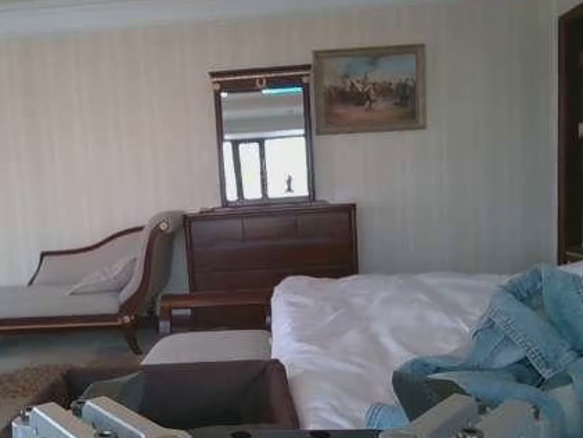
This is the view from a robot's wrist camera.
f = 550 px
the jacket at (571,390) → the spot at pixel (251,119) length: 3.6 m.
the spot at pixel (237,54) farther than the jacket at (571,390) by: 3.4 m.
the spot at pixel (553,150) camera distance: 4.3 m.
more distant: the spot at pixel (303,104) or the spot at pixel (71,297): The spot at pixel (303,104).
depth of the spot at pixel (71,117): 4.1 m.
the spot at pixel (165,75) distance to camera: 4.1 m.
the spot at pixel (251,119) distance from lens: 4.1 m.
